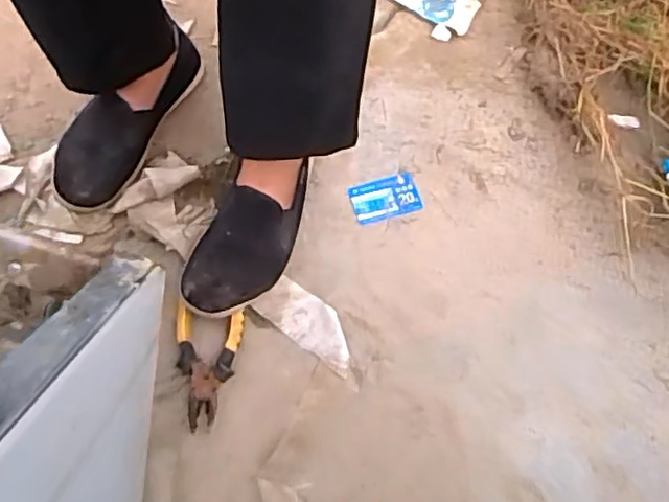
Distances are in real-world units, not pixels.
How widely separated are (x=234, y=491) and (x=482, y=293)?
0.374m

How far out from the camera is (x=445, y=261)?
0.836 meters

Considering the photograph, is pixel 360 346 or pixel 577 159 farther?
pixel 577 159

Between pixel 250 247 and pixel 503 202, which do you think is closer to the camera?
pixel 250 247

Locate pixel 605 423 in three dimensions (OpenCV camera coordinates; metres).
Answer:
(0.314, 0.199, 0.765)

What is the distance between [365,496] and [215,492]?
164mm

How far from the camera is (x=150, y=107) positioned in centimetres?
82.7

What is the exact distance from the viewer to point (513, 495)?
733mm

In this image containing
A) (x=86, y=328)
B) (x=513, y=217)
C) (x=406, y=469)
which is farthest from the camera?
(x=513, y=217)

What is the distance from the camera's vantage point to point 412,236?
0.846 metres

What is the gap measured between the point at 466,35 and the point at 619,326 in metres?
0.457

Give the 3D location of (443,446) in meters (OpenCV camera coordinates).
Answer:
(0.122, 0.219, 0.742)

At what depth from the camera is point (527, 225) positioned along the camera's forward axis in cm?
86.0

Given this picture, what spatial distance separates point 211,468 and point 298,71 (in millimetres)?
439

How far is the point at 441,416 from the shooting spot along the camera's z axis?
0.753m

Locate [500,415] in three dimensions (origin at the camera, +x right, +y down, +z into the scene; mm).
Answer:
(190, 189, 760)

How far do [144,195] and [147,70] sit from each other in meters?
0.152

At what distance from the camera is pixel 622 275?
2.685 feet

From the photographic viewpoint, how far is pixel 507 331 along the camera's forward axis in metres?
0.802

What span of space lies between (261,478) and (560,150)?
1.863 feet

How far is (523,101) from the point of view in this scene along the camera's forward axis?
92.0cm

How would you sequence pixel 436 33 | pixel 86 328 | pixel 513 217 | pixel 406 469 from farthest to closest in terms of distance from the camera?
pixel 436 33 → pixel 513 217 → pixel 406 469 → pixel 86 328

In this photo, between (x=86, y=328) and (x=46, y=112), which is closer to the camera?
(x=86, y=328)
